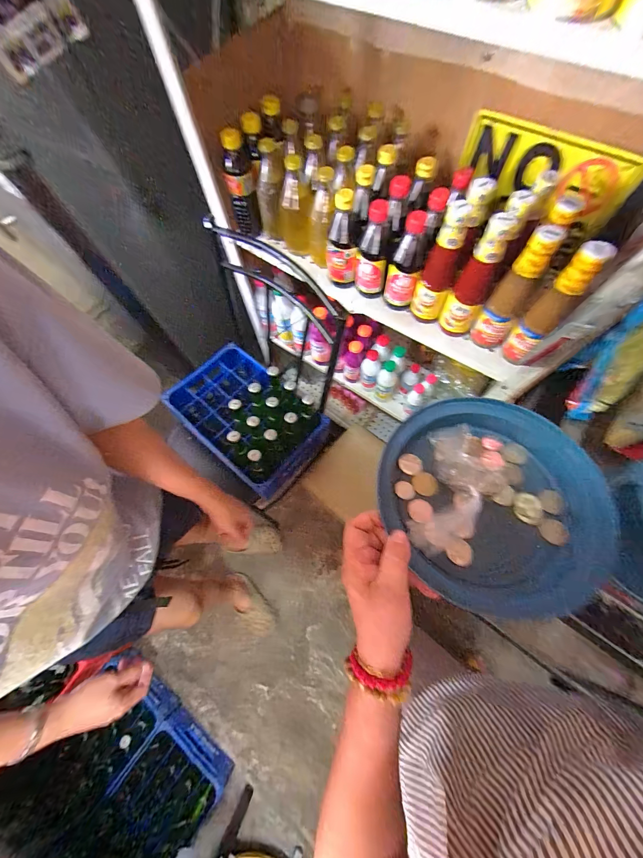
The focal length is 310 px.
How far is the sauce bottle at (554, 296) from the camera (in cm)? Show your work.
Edge pixels: (607, 242), (506, 360)
True size ≈ 24.2 cm
Size in pixels = √((607 − 506)² + (360 − 242)²) = 155 px
Distance = focal length × true size ÷ size in pixels = 310 × 24.2 ÷ 155 = 48.4 cm
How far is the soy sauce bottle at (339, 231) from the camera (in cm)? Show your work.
Edge pixels: (341, 188), (341, 287)
True size ≈ 18.2 cm
Size in pixels = 287 − 188 = 99 px
Distance = focal length × true size ÷ size in pixels = 310 × 18.2 ÷ 99 = 57.0 cm
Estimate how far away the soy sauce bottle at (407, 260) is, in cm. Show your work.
Edge pixels: (423, 210), (391, 307)
True size ≈ 18.2 cm
Size in pixels = √((423 − 391)² + (307 − 210)²) = 102 px
Distance = focal length × true size ÷ size in pixels = 310 × 18.2 ÷ 102 = 55.3 cm
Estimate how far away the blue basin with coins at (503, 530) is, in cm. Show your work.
Edge pixels: (377, 509), (615, 509)
True size ≈ 24.6 cm
Size in pixels = 615 − 377 = 238 px
Distance = focal length × true size ÷ size in pixels = 310 × 24.6 ÷ 238 = 32.0 cm
